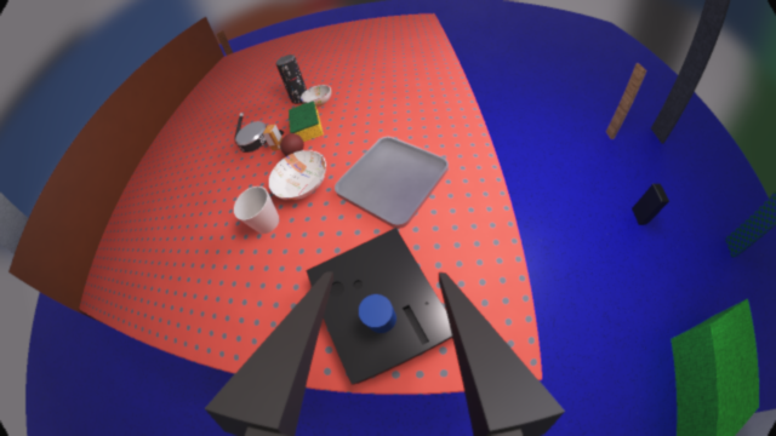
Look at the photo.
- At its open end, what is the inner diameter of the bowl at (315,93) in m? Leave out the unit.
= 0.075
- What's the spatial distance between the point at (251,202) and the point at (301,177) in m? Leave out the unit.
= 0.111
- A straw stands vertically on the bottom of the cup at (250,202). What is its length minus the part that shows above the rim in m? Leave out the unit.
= 0.059
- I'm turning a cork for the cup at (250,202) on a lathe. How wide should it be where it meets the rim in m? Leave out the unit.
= 0.065
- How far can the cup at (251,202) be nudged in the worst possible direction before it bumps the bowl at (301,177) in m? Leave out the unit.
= 0.013
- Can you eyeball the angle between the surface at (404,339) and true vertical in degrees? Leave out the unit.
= 90
